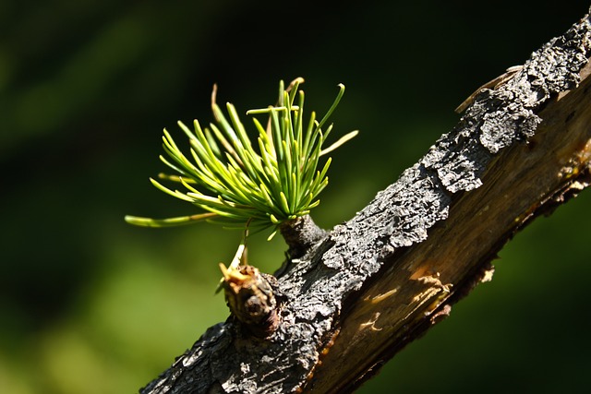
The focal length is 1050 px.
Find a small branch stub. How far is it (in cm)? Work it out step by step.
Position in the image: (251, 299)
Edges: (231, 266), (270, 334)
Size in pixels = √((270 - 231)² + (334 - 266)²) = 78 px
Actual size ≈ 1.3 cm
Depth = focal length × actual size / size in pixels = 1050 × 1.3 / 78 = 17.5 cm
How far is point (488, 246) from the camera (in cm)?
18.3
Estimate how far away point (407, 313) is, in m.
0.181
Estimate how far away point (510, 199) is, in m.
0.182
